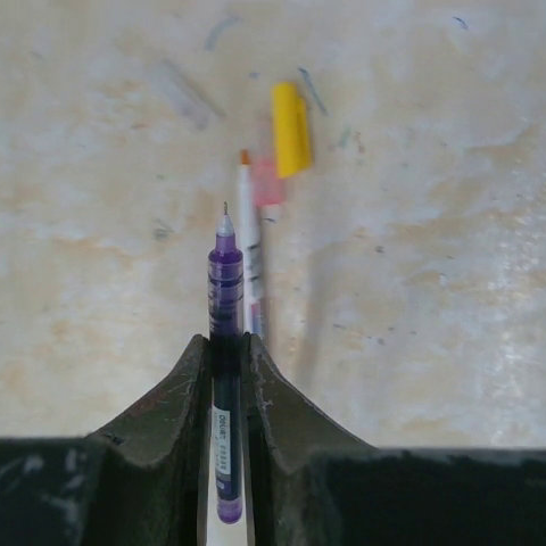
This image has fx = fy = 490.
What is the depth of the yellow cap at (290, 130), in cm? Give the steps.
Actual span ≈ 4.1 cm
Edges: (286, 82), (295, 173)
Apparent span = √((295 − 286)² + (173 − 82)²) = 91 px
Depth = focal length × actual span ÷ apparent span = 490 × 4.1 ÷ 91 = 22.1 cm
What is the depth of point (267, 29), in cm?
22.7
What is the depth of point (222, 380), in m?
0.129
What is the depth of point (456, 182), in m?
0.212
